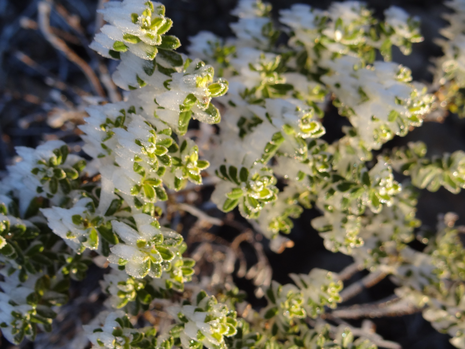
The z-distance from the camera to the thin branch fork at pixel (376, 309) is 26 cm.
